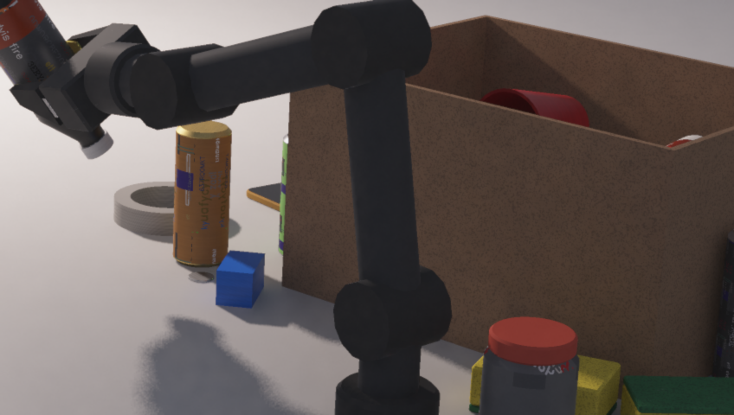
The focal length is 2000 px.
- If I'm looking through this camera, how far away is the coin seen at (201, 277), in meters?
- roughly 1.88 metres
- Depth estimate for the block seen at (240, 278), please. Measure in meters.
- roughly 1.81 metres
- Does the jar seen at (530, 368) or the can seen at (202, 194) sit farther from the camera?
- the can
